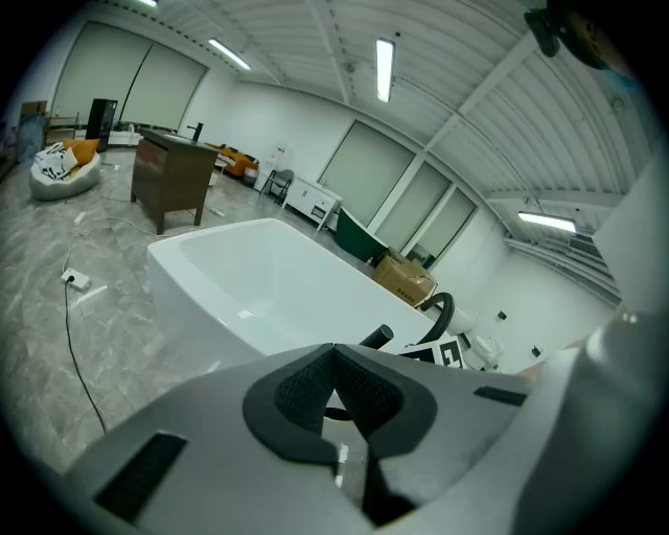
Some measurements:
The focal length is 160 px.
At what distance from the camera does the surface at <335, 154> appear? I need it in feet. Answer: 10.8 ft
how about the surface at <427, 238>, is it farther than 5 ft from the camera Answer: yes
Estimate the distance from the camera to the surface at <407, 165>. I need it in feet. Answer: 10.0 ft
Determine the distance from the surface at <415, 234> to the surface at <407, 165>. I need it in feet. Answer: 5.3 ft
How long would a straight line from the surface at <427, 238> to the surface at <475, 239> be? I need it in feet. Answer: 4.3 ft
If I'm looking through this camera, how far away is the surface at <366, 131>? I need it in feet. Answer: 9.7 ft
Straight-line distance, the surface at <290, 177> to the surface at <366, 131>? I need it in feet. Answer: 7.0 ft
